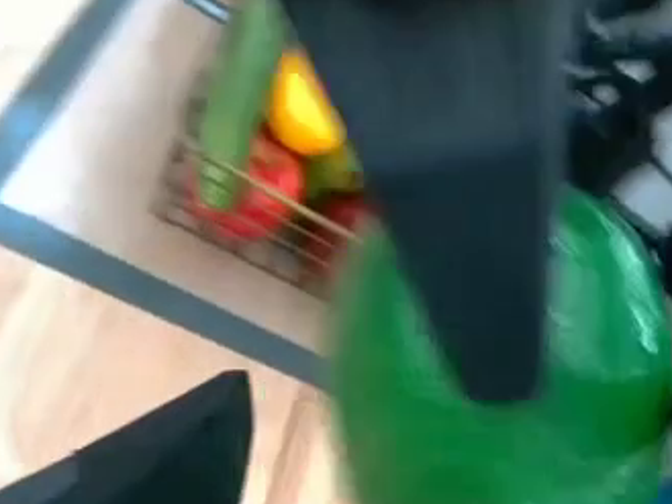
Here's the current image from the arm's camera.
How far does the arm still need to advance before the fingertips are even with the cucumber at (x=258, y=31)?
Close to 33.9 cm.

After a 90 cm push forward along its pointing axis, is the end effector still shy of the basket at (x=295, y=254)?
No.

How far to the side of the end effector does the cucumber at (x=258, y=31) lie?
Close to 10.0 cm to the left.

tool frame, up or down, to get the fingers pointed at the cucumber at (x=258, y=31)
Move the gripper up.

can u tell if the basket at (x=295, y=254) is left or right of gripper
Left, no doubt.

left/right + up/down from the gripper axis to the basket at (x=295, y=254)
It's 9.4 cm to the left and 9.8 cm down in the gripper's frame.

